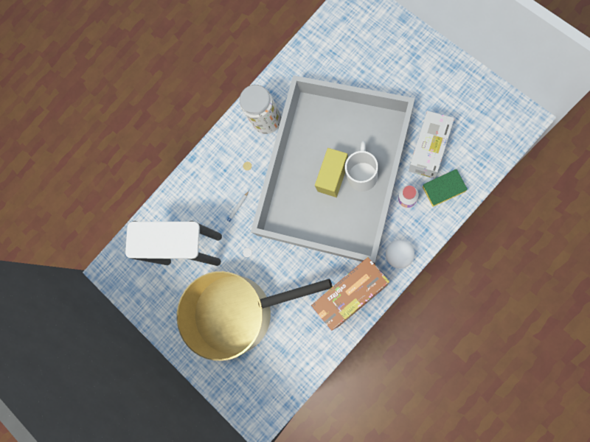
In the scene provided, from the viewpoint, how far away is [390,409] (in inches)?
83.76

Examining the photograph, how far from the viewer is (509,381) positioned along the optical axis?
2.08 metres

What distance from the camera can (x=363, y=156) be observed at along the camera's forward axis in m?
1.27

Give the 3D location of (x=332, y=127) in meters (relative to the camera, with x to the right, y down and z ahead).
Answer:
(0.094, -0.236, 1.358)

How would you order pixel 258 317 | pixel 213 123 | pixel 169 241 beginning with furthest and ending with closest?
pixel 213 123, pixel 258 317, pixel 169 241

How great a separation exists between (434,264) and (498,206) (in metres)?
0.35

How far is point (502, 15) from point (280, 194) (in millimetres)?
635

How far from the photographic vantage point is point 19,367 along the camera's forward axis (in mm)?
845

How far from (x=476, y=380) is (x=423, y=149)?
1229 millimetres

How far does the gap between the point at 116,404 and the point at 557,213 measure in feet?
6.04

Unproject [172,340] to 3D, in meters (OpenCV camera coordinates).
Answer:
(-0.304, 0.299, 1.339)

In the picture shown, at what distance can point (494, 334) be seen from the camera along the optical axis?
83.17 inches

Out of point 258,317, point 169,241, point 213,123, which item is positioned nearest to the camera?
point 169,241

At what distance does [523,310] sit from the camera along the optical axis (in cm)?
211.0

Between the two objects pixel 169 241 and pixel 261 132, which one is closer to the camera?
pixel 169 241

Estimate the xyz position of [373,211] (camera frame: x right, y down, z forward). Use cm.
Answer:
(19.2, -2.4, 131.0)

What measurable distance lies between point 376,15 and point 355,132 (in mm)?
319

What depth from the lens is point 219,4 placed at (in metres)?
2.51

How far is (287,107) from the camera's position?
4.293 ft

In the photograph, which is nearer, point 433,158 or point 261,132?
point 433,158

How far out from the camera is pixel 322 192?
1324 millimetres

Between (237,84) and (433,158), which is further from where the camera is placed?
(237,84)

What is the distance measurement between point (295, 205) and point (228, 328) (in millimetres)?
343
